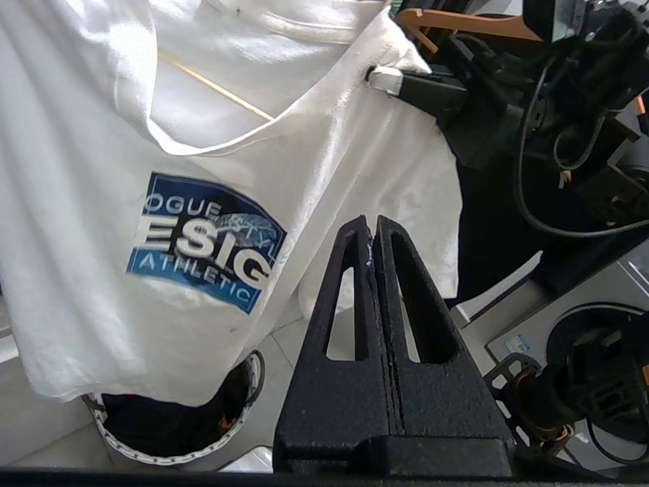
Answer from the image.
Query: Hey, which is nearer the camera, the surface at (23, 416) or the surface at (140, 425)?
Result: The surface at (140, 425).
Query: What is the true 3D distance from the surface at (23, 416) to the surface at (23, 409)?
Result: About 0.02 m.
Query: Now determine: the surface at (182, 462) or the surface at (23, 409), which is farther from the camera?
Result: The surface at (23, 409).
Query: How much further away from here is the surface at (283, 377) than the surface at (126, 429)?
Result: About 0.37 m.
